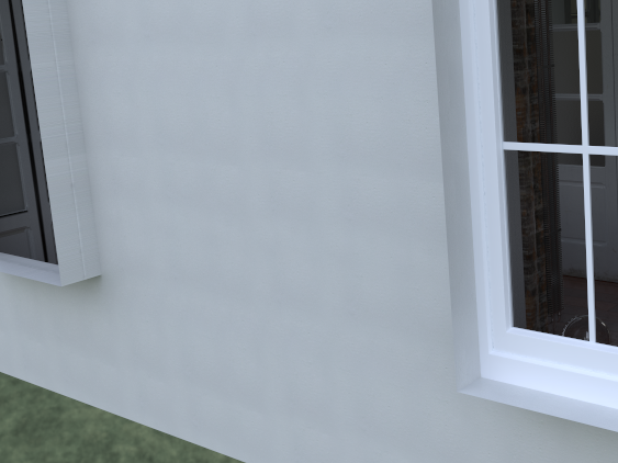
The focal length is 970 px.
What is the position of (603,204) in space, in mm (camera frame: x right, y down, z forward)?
(1826, -163, 5906)

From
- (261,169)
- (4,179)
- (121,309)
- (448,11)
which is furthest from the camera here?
(4,179)

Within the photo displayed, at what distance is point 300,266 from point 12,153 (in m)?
3.39

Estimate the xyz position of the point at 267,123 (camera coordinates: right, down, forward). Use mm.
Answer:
(-153, -400, 3610)

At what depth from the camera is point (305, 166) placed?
11.5 ft

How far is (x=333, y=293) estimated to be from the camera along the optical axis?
11.7 ft

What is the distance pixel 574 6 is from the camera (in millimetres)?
5731

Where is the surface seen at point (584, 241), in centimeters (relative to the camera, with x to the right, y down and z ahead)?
(175, 7, 606)

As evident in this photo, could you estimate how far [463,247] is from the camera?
285 centimetres

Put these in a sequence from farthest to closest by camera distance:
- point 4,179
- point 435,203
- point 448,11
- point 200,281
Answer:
point 4,179 > point 200,281 > point 435,203 > point 448,11

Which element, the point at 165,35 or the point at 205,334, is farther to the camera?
the point at 205,334

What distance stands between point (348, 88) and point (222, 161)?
2.49 feet

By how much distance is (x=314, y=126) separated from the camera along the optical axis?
3.44m

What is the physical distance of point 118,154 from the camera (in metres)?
4.33

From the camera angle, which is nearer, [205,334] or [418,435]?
[418,435]

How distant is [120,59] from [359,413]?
1791 millimetres

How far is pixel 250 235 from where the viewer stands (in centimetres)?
382

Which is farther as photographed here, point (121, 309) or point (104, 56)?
point (121, 309)

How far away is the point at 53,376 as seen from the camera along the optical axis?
517 cm

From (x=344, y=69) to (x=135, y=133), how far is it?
1.26 metres

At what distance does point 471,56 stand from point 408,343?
109cm

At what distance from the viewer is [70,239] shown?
14.8 ft

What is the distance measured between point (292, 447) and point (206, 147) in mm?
1233
